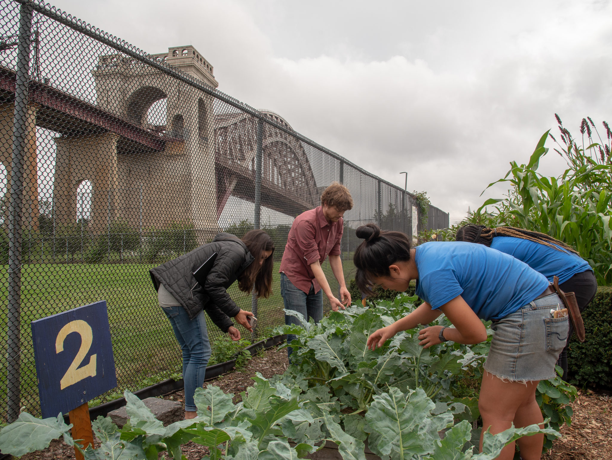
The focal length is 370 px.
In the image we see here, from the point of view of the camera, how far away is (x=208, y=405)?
1276mm

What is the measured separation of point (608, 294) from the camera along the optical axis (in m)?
3.15

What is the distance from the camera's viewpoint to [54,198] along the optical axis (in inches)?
90.7

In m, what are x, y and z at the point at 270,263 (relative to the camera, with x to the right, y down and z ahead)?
(-0.27, 0.25, 2.83)

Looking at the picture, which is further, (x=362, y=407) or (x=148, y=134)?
(x=148, y=134)

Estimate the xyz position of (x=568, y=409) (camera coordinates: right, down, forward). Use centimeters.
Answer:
(159, 109, 224)

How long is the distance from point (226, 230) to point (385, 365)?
245cm

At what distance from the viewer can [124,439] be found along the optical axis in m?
1.09

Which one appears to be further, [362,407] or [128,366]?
[128,366]

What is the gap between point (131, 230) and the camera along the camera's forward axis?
285cm

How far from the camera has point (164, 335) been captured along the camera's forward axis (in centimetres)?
375

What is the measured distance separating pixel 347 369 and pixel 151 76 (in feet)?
8.82

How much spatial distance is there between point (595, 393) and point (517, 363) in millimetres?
2515

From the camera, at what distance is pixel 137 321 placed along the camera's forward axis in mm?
2992

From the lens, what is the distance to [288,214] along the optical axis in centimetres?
511

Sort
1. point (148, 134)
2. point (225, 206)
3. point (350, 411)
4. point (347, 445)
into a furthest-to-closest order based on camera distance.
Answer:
point (225, 206) → point (148, 134) → point (350, 411) → point (347, 445)

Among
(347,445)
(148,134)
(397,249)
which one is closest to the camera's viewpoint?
(347,445)

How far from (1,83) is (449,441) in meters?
2.74

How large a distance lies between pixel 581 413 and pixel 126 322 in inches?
144

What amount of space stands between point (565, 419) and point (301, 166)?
4243 mm

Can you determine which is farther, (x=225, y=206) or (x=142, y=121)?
(x=225, y=206)

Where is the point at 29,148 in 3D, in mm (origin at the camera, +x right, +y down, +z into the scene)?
(-1636, -483, 2188)

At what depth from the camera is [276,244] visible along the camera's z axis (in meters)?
4.66
